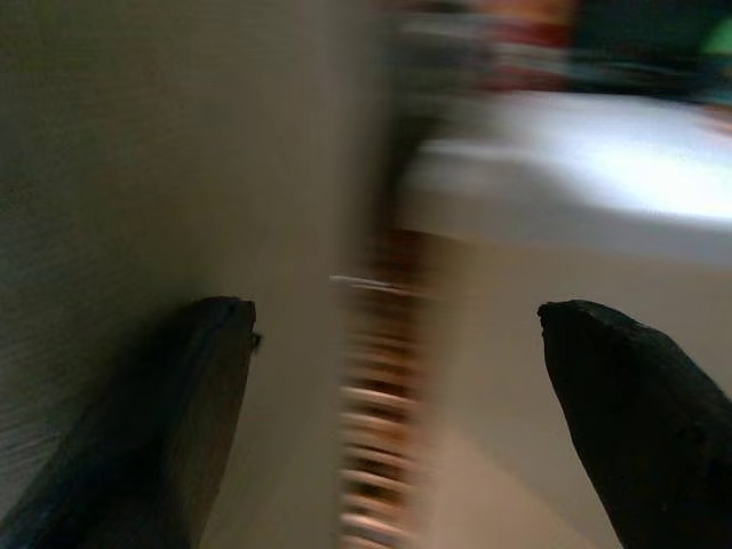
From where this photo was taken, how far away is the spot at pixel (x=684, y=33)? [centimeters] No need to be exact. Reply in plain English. Looking through the camera, the spot at pixel (x=684, y=33) is about 87 centimeters away.
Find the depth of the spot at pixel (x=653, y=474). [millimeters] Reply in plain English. The distance from the camera to the spot at pixel (x=653, y=474) is 66 millimeters.
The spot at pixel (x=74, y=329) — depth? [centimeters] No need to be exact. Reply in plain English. Relative to the camera, the spot at pixel (x=74, y=329) sits at a depth of 7 centimeters.
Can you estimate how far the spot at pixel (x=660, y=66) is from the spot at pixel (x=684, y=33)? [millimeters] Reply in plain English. The Euclidean distance from the spot at pixel (x=684, y=33) to the spot at pixel (x=660, y=66) measures 67 millimeters.
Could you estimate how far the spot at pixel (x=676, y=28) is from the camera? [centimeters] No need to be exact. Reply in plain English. The camera sees the spot at pixel (x=676, y=28) at a depth of 87 centimeters.
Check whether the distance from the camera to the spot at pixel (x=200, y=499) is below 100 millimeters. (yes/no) Yes.
